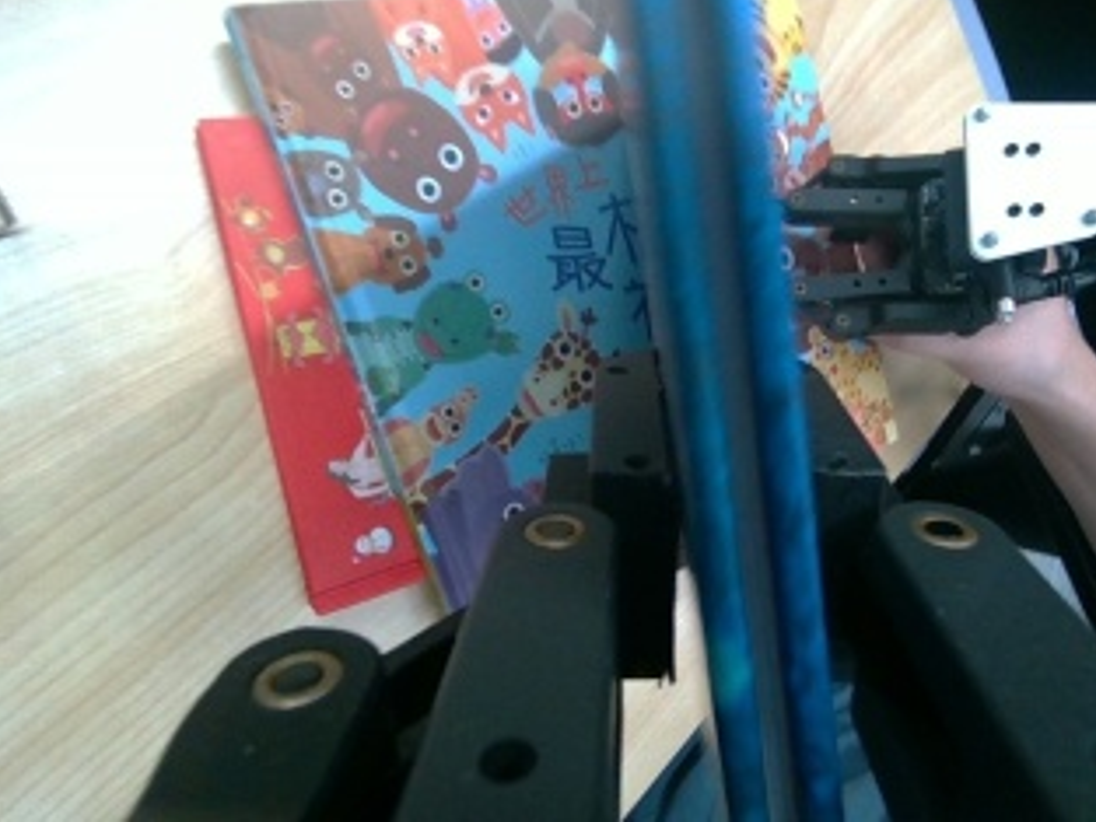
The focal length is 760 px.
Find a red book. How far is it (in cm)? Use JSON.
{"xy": [295, 383], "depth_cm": 26.7}
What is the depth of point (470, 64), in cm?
29.1
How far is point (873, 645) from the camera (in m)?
0.078
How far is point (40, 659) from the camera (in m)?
0.237
